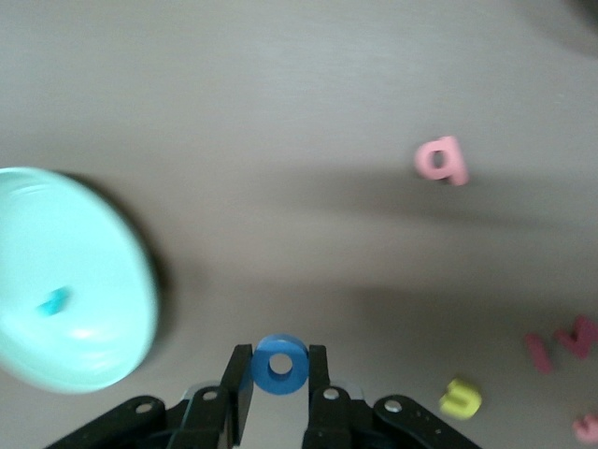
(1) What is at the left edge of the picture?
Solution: It's a round, mint-coloured dish, partly cut off by the edge.
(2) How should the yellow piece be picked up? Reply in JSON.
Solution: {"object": "yellow piece", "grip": "pinch it gently by opposite sides", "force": "light", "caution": "lift straight up so it doesn't slide"}
(3) From where this photo was taken, how far away is the green plate at pixel (84, 262) in centimeters? Roughly is fine. Say it as you would aloud.
Solution: Thirty-one centimetres
(4) From where this photo was taken, how far away is the spot at pixel (355, 152) in centimeters? Roughly is fine. Say it as you would aloud.
Solution: Twenty-four centimetres
(5) At what distance from the camera does the spot at pixel (270, 291) appear in centimeters? Roughly is fine. Say it as you would aloud.
Solution: Twenty-eight centimetres
(6) I need to know which of the spot at pixel (86, 185) and the spot at pixel (215, 411) is farther from the camera.
Solution: The spot at pixel (86, 185)
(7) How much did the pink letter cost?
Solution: I can't tell its price from the photo.
